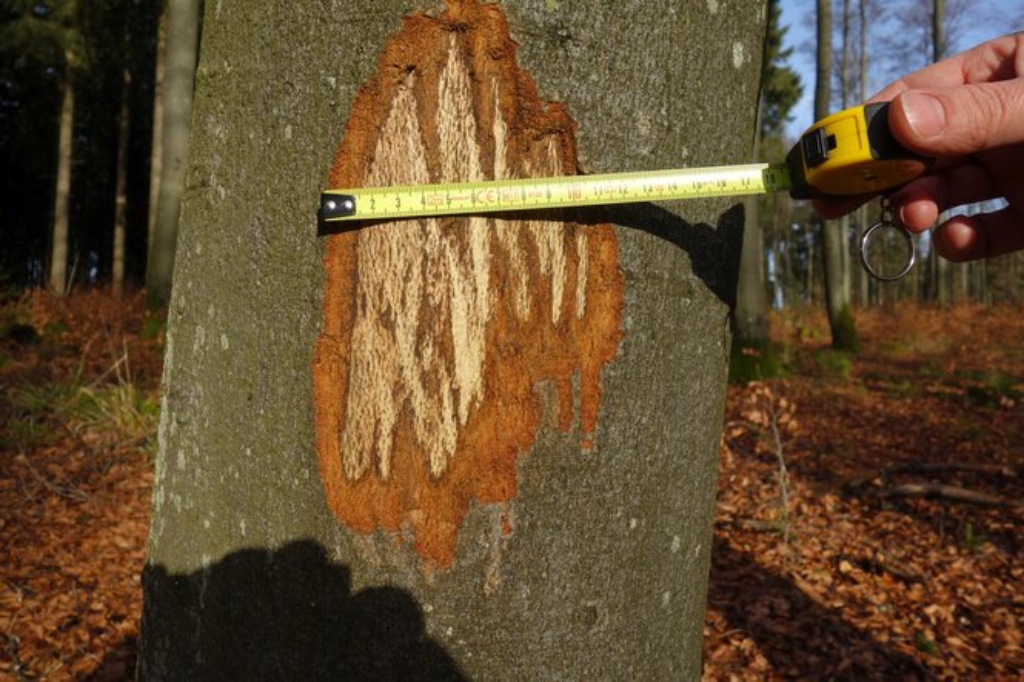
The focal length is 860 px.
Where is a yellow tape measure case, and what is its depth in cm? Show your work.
Position in the image: (852, 156)
Edges: (789, 165), (926, 159)
Apparent size = sqrt((926 - 789)^2 + (165 - 159)^2) = 137 px
True size: about 5.4 cm
Depth = focal length * true size / apparent size = 860 * 5.4 / 137 = 33.9 cm
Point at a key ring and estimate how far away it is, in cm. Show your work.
Position in the image: (873, 234)
Edges: (884, 196), (889, 280)
Apparent size = sqrt((889 - 884)^2 + (280 - 196)^2) = 84 px
True size: about 3.7 cm
Depth = focal length * true size / apparent size = 860 * 3.7 / 84 = 37.9 cm
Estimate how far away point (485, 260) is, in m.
0.277
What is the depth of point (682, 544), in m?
0.318
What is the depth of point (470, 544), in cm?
28.2
